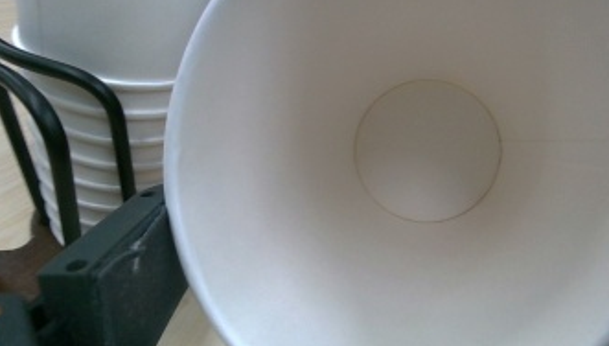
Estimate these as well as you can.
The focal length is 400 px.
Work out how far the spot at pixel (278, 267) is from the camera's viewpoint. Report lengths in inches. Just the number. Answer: 3.6
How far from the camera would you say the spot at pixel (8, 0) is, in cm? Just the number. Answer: 49.0
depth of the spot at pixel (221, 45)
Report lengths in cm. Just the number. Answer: 7.5
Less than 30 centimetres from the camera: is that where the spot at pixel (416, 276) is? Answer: yes
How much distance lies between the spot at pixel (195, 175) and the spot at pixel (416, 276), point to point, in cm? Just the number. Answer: 6.4
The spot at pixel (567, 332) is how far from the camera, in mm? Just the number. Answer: 62
